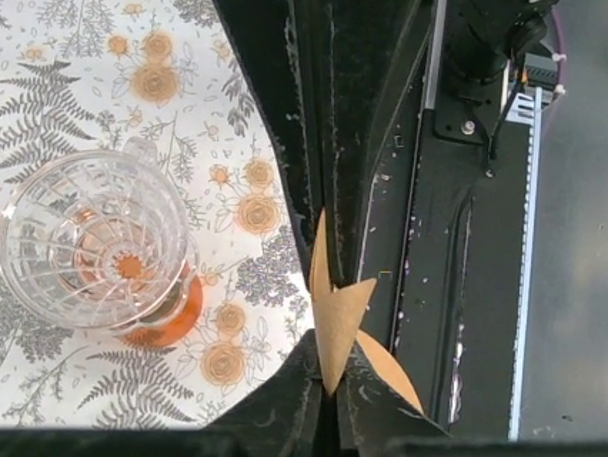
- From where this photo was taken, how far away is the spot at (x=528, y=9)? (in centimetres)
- About 47.2 centimetres.
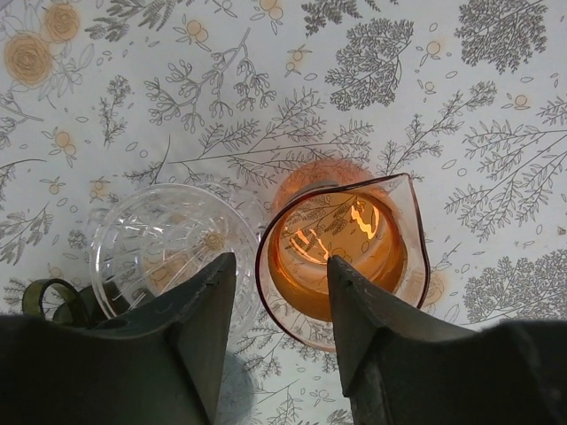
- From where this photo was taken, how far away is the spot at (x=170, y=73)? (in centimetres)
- About 26.1 centimetres.
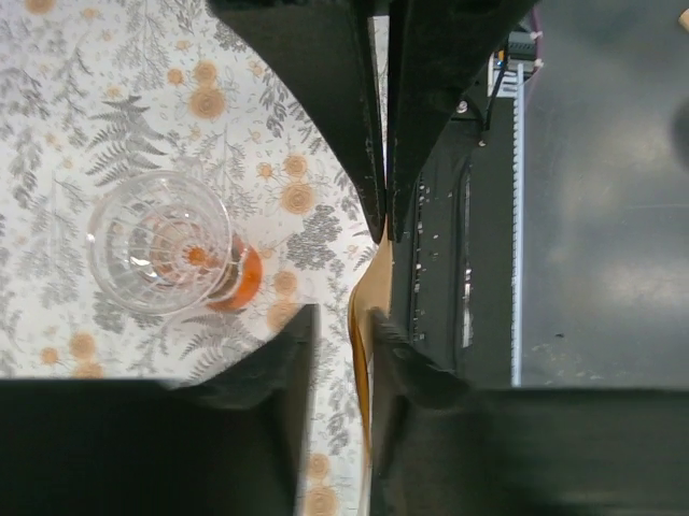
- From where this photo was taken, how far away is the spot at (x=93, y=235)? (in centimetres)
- About 30.3 centimetres.
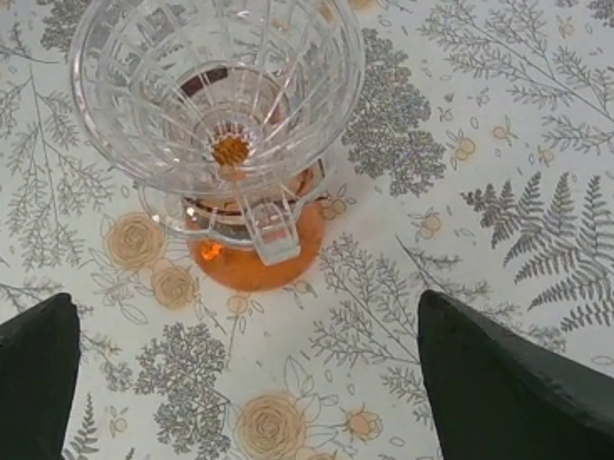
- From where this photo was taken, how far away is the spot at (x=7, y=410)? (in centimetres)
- About 10.1 centimetres.
